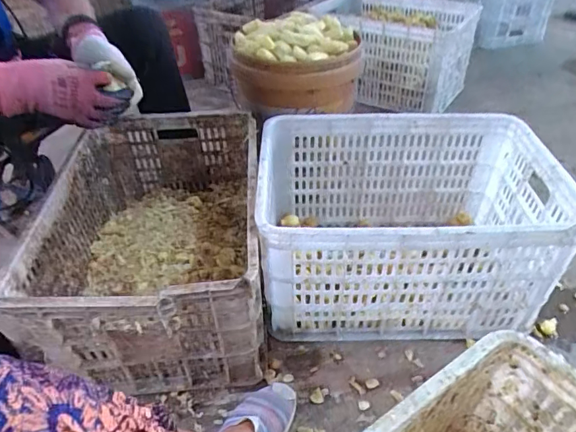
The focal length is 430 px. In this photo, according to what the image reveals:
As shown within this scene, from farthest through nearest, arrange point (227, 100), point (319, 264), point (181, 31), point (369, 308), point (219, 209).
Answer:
point (227, 100), point (181, 31), point (219, 209), point (369, 308), point (319, 264)

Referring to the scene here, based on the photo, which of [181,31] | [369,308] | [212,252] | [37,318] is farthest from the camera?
[181,31]

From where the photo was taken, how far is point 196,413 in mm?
710

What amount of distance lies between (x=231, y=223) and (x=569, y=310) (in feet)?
2.367

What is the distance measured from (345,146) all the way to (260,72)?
24.3cm

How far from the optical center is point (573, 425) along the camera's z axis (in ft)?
1.503

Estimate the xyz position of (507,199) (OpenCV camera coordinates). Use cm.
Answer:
(46.2, -3.5, 89.9)

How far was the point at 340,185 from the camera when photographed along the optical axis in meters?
1.009

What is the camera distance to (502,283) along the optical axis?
0.711m

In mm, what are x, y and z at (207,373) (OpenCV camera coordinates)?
(-132, 260, 711)

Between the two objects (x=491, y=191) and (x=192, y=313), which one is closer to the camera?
(x=192, y=313)

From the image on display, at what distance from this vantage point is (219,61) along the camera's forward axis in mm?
1664

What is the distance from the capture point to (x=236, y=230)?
96.3cm

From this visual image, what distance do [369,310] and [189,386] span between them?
13.16 inches

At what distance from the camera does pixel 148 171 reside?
39.56 inches

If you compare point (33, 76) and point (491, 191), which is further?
point (491, 191)

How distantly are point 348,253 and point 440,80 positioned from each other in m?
1.000

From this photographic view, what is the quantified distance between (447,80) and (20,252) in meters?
1.349

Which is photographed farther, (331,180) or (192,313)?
(331,180)

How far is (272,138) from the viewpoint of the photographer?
90.9 centimetres

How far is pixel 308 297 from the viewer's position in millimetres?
735

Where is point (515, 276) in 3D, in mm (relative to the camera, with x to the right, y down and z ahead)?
(372, 98, 696)

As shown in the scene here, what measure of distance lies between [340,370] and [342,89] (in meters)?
0.625
